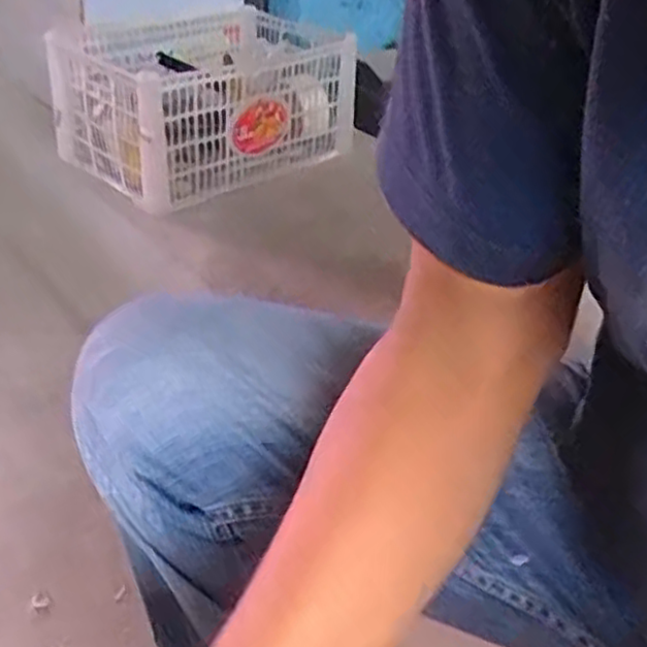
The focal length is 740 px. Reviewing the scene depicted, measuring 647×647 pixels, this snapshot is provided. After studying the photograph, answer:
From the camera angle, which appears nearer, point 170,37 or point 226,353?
point 226,353

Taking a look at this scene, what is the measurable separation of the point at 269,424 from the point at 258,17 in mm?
1166

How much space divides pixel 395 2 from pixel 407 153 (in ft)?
4.19

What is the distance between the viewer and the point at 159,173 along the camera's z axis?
41.77 inches

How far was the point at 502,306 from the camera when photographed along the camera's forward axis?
330 millimetres

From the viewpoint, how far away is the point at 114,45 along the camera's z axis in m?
1.25

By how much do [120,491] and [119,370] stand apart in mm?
76

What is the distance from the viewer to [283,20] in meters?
1.37

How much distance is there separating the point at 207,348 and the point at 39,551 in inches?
22.88

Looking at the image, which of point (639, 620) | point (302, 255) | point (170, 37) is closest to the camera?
point (639, 620)

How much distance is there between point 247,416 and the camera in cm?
42.3

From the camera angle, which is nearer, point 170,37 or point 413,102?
point 413,102

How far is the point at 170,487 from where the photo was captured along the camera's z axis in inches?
16.36

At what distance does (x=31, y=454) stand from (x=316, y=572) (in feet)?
2.75

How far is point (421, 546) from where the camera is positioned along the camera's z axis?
33.8 centimetres

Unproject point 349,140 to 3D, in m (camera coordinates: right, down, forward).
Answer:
(0.044, -0.316, 1.291)

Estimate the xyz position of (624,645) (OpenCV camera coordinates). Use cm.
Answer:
(15.8, 16.9, 39.2)

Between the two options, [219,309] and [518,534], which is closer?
[518,534]

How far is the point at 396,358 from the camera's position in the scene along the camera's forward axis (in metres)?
0.35

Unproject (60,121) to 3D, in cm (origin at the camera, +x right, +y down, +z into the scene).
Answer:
(-42.3, -32.5, 118.9)

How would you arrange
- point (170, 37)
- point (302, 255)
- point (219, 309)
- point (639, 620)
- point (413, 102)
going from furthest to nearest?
point (170, 37) → point (302, 255) → point (219, 309) → point (639, 620) → point (413, 102)

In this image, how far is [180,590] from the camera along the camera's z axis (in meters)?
0.45

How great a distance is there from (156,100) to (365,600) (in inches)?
33.08
